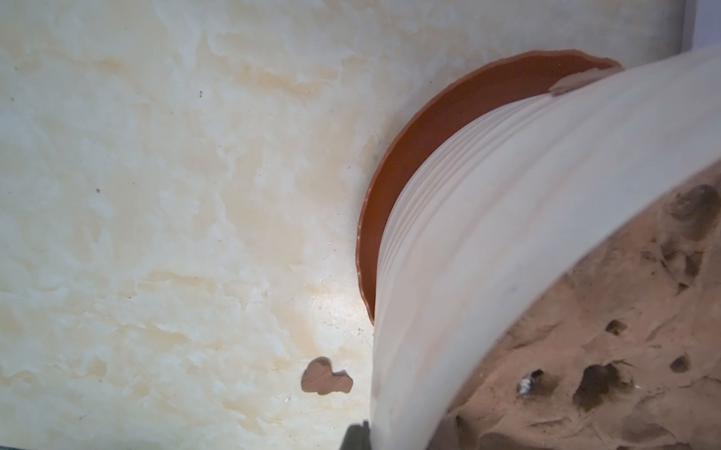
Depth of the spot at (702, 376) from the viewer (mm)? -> Approximately 111 millimeters.
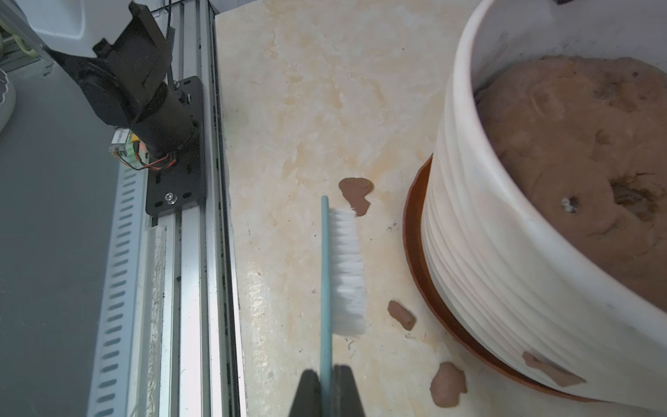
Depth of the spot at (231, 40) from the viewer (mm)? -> Approximately 450 millimeters.
